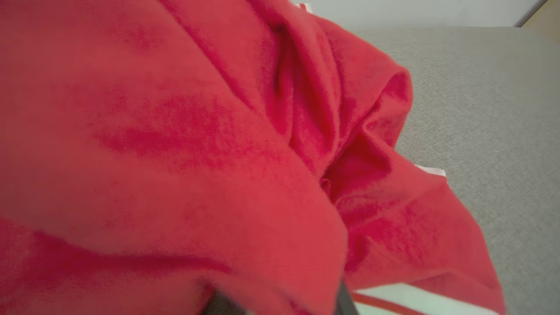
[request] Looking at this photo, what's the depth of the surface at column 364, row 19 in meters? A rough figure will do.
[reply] Its depth is about 0.38 m.
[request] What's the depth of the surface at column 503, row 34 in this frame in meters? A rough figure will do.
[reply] I'd estimate 0.28 m.
